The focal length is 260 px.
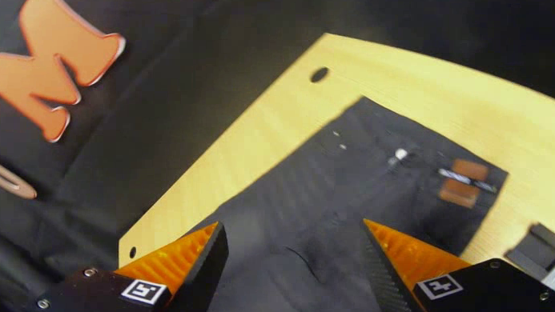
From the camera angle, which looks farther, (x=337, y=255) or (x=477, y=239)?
(x=337, y=255)

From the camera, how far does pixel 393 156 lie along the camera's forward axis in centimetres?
32.1

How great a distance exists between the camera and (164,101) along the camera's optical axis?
58.2 cm

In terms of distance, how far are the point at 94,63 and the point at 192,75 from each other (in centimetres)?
25.2

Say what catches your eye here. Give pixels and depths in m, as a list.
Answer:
- table (491, 118): 0.254 m
- waist (413, 159): 0.298 m

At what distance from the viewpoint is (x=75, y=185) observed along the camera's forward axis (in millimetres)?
595

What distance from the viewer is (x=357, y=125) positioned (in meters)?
0.40

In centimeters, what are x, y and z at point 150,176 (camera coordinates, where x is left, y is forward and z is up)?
(37.8, 70.1, -8.1)

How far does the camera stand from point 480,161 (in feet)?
0.79

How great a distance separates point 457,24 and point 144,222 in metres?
1.15

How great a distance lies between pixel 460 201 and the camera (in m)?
0.23

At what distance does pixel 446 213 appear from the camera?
232mm

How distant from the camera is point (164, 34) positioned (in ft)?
1.57

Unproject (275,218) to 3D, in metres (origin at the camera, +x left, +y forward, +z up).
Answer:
(0.003, 0.407, -0.115)

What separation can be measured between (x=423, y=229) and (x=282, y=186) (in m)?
0.26

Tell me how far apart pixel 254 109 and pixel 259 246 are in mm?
430

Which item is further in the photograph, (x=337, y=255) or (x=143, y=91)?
(x=143, y=91)

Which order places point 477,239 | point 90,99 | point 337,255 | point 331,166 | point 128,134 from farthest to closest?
point 128,134 > point 90,99 > point 331,166 > point 337,255 > point 477,239
